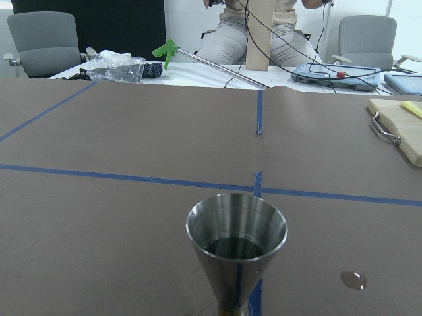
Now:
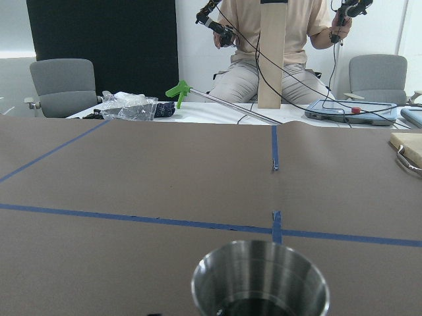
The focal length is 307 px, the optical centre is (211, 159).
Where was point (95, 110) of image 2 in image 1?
[81, 70]
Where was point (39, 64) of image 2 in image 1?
[17, 17]
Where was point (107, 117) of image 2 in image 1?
[94, 78]
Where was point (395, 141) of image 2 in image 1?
[372, 108]
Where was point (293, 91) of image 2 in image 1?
[281, 53]
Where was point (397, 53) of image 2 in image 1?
[388, 15]
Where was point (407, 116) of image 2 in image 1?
[390, 82]
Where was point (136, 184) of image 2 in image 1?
[129, 145]
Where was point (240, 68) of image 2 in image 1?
[229, 27]
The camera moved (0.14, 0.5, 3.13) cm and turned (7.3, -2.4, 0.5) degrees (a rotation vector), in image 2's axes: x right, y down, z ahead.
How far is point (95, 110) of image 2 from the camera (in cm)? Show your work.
Same point in image 1: (81, 70)
Lens distortion: small
Corrected for the turn = (81, 70) rotated by (-7.3, 2.4, -0.5) degrees = (99, 113)
Shift in x = 99 − 95 = 4 px, too small to triangulate
Depth ≈ 107.8 cm
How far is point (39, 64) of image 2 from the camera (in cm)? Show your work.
Same point in image 1: (17, 17)
Lens distortion: small
Corrected for the turn = (17, 17) rotated by (-7.3, 2.4, -0.5) degrees = (42, 66)
Shift in x = 42 − 39 = 3 px, too small to triangulate
Depth ≈ 223.5 cm
